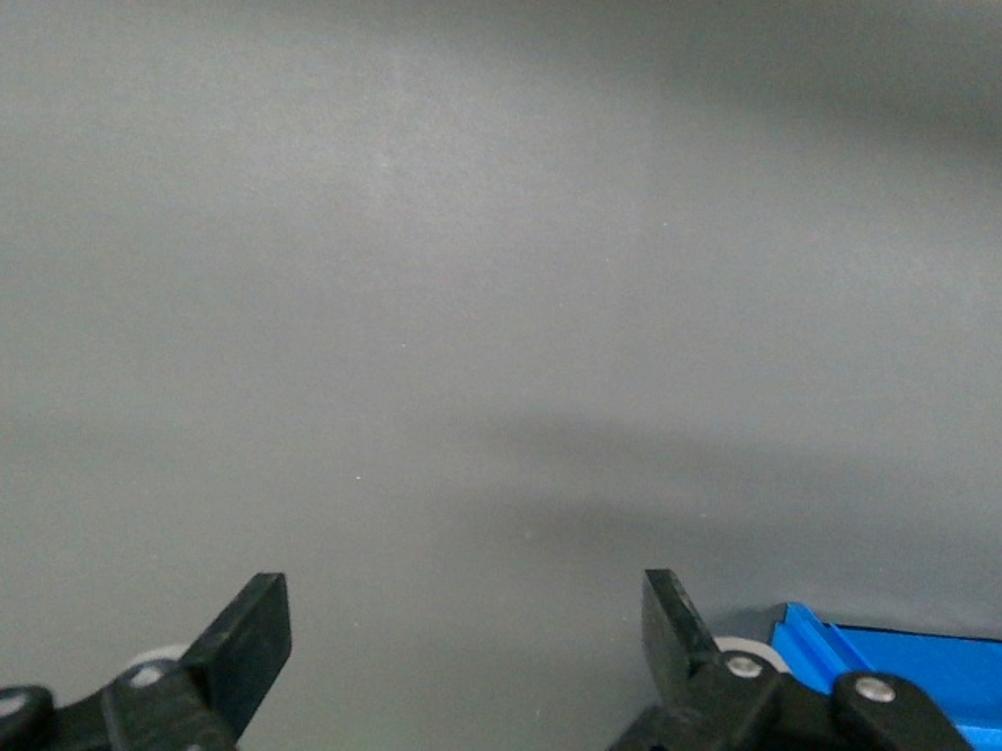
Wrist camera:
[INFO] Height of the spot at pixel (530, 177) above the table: 0.0 cm.
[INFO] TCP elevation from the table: 36.6 cm.
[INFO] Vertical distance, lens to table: 51.8 cm.
